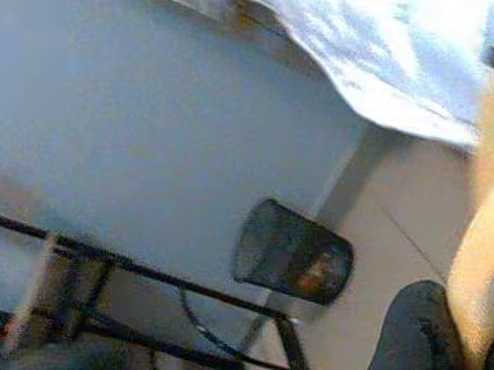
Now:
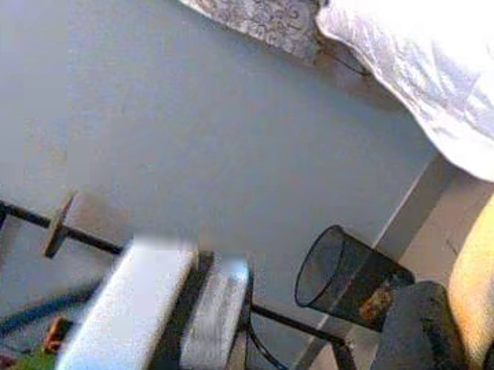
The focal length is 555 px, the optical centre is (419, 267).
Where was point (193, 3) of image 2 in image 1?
out of view
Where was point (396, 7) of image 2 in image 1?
out of view
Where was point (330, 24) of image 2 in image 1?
out of view
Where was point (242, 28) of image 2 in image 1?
out of view
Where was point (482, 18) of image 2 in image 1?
out of view
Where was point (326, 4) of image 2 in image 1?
out of view
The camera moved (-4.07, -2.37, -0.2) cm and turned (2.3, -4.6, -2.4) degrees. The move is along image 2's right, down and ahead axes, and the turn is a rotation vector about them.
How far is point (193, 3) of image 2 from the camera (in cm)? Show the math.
Match in image 1: out of view, so can't triangulate
Depth ≈ 103.8 cm
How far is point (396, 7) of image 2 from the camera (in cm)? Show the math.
Match in image 1: out of view, so can't triangulate
Depth ≈ 73.9 cm
